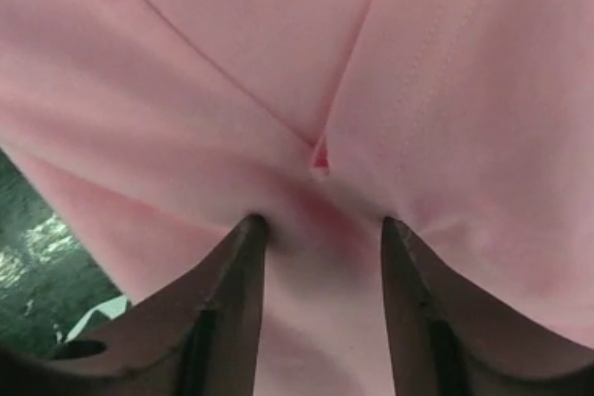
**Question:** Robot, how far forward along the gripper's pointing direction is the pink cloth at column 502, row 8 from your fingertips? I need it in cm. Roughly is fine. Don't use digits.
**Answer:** Four centimetres

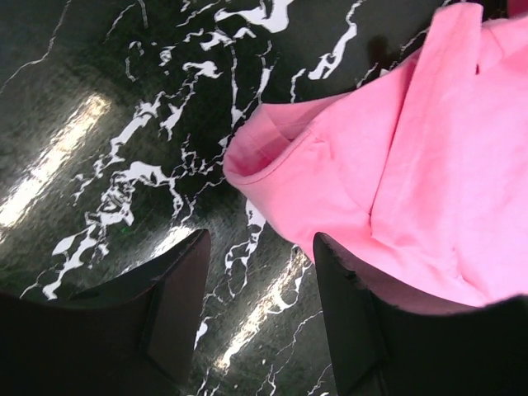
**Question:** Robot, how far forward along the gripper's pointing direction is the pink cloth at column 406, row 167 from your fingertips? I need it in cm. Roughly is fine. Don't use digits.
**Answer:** Ten centimetres

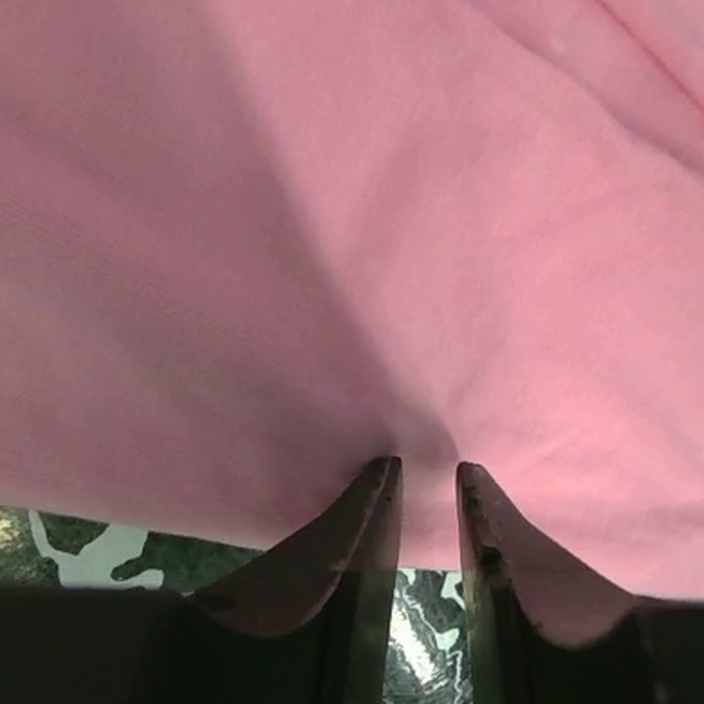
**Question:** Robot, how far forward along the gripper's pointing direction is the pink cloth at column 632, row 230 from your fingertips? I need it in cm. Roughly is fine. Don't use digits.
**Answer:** Four centimetres

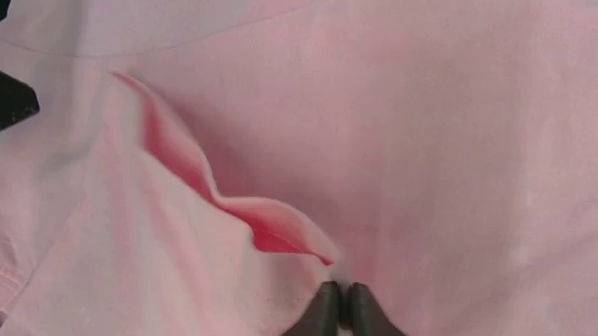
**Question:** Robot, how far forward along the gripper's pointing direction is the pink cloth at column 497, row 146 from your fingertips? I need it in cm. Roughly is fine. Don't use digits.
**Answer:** Eight centimetres

